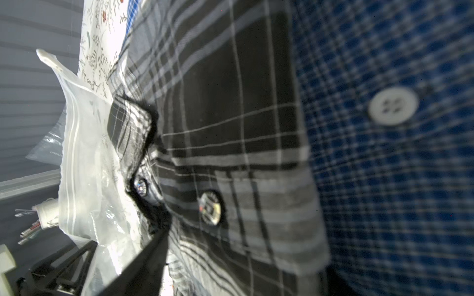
- Measure the sideways offset of the plaid shirt at pixel column 213, row 65 from the jaws. (in centimeters) Tell me briefly.
- 0.7 cm to the left, approximately.
- up or down in the cam view to aim at the plaid shirt at pixel column 213, row 65
Tell me briefly.
- Move up in the image.
- How far back from the lens is the plaid shirt at pixel column 213, row 65, in centimeters? Tell me briefly.
- Maybe 6.0 cm.
